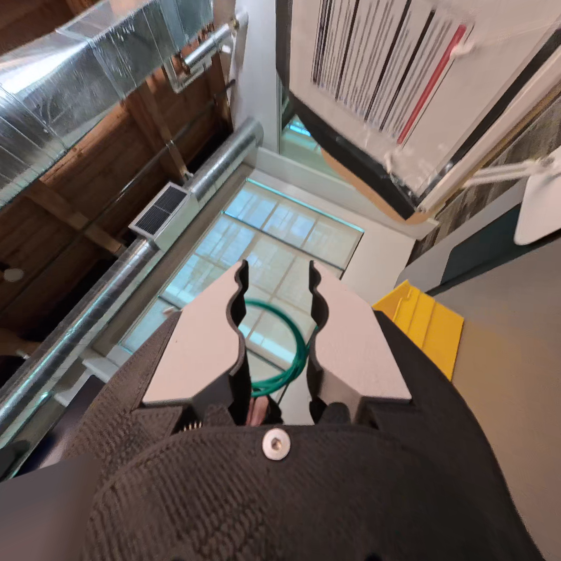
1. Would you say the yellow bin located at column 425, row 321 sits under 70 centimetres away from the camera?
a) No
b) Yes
b
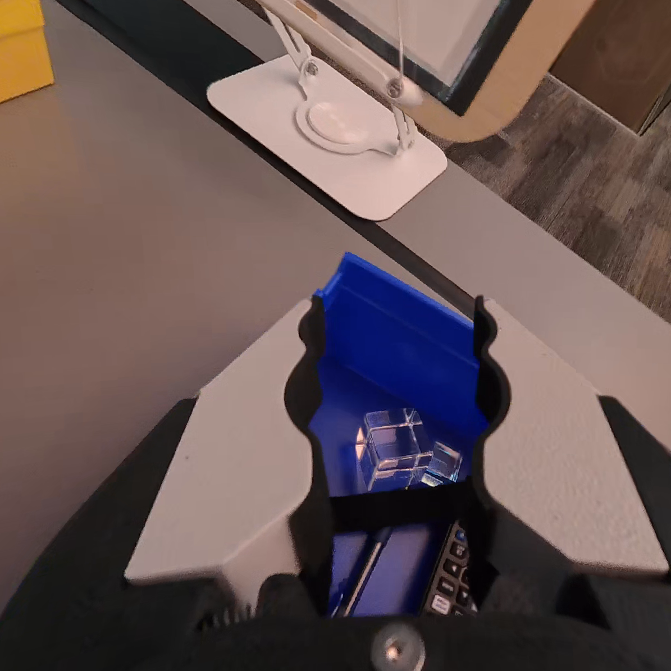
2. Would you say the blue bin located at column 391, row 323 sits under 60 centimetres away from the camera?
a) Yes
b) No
a
